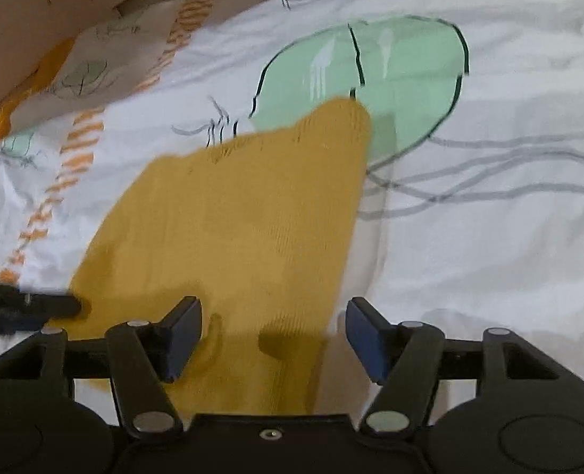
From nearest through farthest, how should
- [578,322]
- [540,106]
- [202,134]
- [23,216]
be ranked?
[578,322], [540,106], [202,134], [23,216]

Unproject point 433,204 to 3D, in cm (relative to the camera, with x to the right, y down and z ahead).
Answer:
(8.0, -1.8, 21.5)

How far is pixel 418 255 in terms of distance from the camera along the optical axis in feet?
0.648

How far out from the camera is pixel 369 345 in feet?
0.358

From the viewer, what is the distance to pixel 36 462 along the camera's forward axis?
4.2cm

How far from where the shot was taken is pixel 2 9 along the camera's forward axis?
798 mm

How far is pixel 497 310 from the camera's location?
0.500 feet

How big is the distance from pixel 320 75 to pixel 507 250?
0.273 m

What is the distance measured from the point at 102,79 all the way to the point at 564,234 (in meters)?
0.856

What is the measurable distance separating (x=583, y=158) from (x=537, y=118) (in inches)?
1.97

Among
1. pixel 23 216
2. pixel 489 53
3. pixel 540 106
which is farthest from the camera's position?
pixel 23 216

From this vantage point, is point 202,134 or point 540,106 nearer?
point 540,106

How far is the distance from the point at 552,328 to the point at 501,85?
19.4cm

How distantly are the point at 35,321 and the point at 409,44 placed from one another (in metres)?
0.363

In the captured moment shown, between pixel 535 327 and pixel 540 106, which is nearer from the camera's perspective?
pixel 535 327

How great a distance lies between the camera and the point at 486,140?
8.89 inches

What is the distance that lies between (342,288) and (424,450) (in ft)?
0.493

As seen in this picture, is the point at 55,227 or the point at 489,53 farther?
the point at 55,227

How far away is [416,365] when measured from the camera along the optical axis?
0.257ft

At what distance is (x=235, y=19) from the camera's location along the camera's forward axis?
0.696 meters

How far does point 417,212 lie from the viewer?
217 millimetres

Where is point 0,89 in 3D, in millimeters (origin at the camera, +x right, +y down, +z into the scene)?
(-802, -399, 823)

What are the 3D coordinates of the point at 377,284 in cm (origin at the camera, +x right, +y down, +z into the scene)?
(4.3, 2.4, 19.6)
